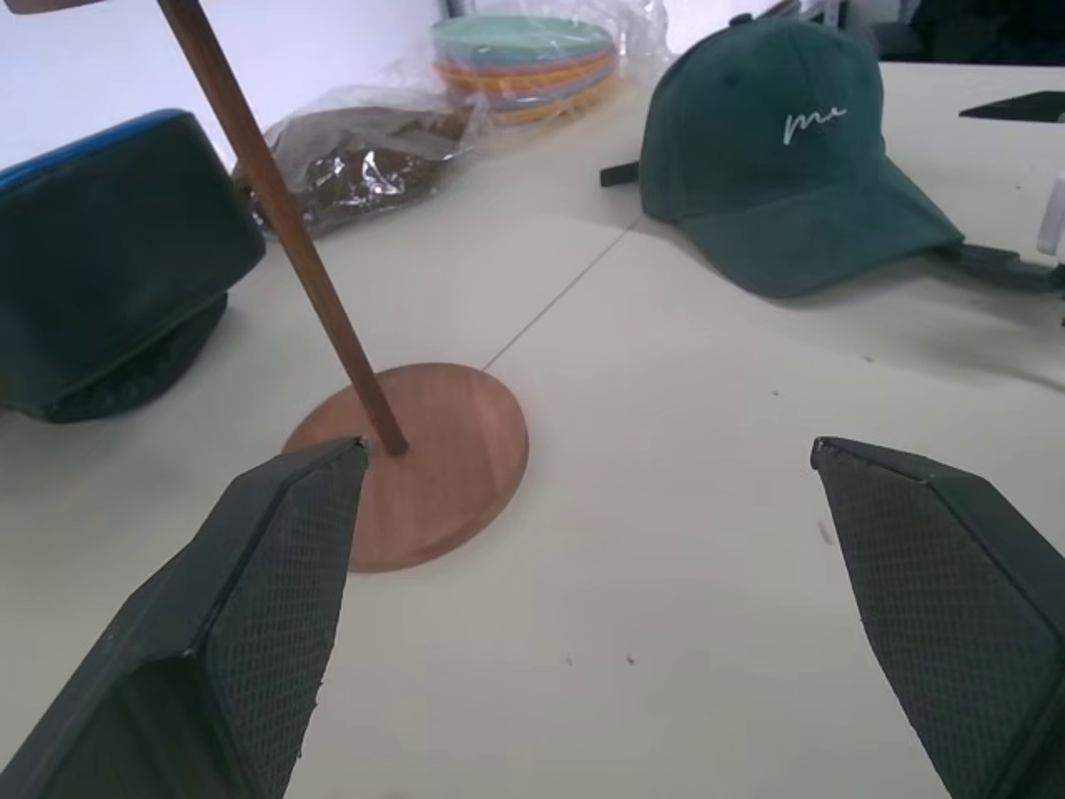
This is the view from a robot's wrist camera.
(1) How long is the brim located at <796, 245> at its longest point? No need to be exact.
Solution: about 14 centimetres
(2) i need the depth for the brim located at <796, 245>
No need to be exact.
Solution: about 40 centimetres
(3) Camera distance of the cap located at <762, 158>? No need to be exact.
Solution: about 42 centimetres
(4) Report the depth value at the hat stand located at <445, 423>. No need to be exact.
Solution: about 36 centimetres
